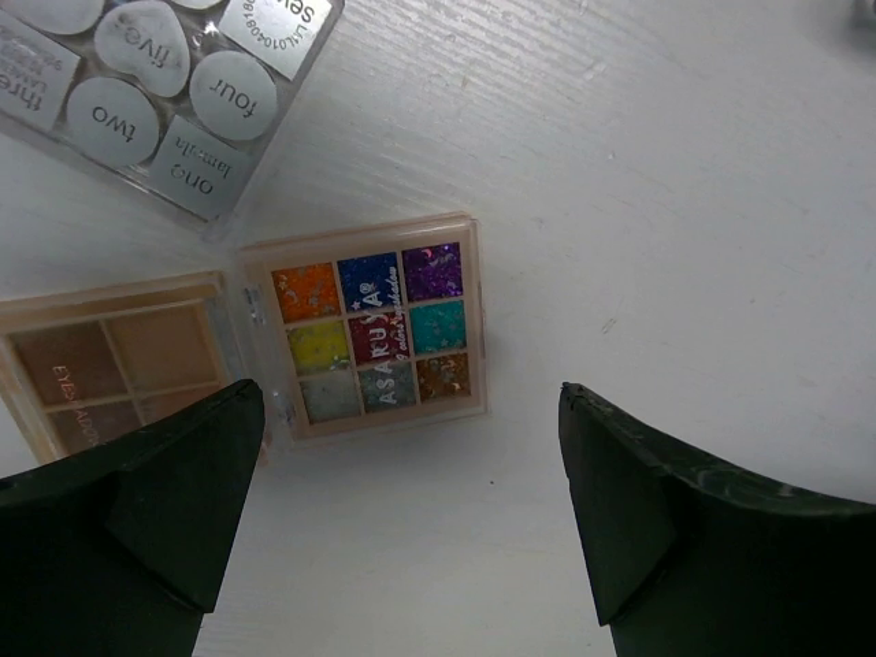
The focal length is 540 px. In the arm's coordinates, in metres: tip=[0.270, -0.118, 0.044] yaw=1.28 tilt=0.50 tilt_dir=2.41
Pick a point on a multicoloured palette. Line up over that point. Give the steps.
Multicoloured palette: at (374, 333)
Going straight down, the gripper lands at: (392, 349)
Error right in the picture ≈ -0.005 m
Error up in the picture ≈ 0.008 m
Picture right, in the arm's axes = (cos(yaw), sin(yaw)) = (cos(1.28), sin(1.28)) = (0.287, 0.958)
Picture up, in the arm's axes = (-sin(yaw), cos(yaw)) = (-0.958, 0.287)
Move = error right × picture right + error up × picture up = -0.005 × (0.287, 0.958) + 0.008 × (-0.958, 0.287) = (-0.009, -0.002) m
Target = tip + move = (0.270, -0.118) + (-0.009, -0.002) = (0.261, -0.120) m
Length of the move = √((-0.009)² + (-0.002)²) = 0.009 m
Lined up to begin with (within 0.02 m)? 0.009 < 0.02, so yes
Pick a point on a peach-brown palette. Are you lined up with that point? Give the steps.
Peach-brown palette: at (117, 363)
Going straight down, the gripper lands at: (392, 349)
Error right in the picture ≈ -0.082 m
Error up in the picture ≈ 0.005 m (measured in the arm's xy plane; from this camera angle, the point appears below the landing spot)
Picture right, in the arm's axes = (cos(yaw), sin(yaw)) = (cos(1.28), sin(1.28)) = (0.287, 0.958)
Picture up, in the arm's axes = (-sin(yaw), cos(yaw)) = (-0.958, 0.287)
Move = error right × picture right + error up × picture up = -0.082 × (0.287, 0.958) + 0.005 × (-0.958, 0.287) = (-0.028, -0.077) m
Target = tip + move = (0.270, -0.118) + (-0.028, -0.077) = (0.242, -0.195) m
Length of the move = √((-0.028)² + (-0.077)²) = 0.082 m
Lined up (within 0.02 m)? 0.082 ≥ 0.02, so no
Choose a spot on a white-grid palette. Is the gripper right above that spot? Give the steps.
White-grid palette: at (164, 81)
Going straight down, the gripper lands at: (392, 349)
Error right in the picture ≈ -0.052 m
Error up in the picture ≈ 0.079 m
Picture right, in the arm's axes = (cos(yaw), sin(yaw)) = (cos(1.28), sin(1.28)) = (0.287, 0.958)
Picture up, in the arm's axes = (-sin(yaw), cos(yaw)) = (-0.958, 0.287)
Move = error right × picture right + error up × picture up = -0.052 × (0.287, 0.958) + 0.079 × (-0.958, 0.287) = (-0.091, -0.027) m
Target = tip + move = (0.270, -0.118) + (-0.091, -0.027) = (0.179, -0.145) m
Length of the move = √((-0.091)² + (-0.027)²) = 0.095 m
Lined up (within 0.02 m)? 0.095 ≥ 0.02, so no
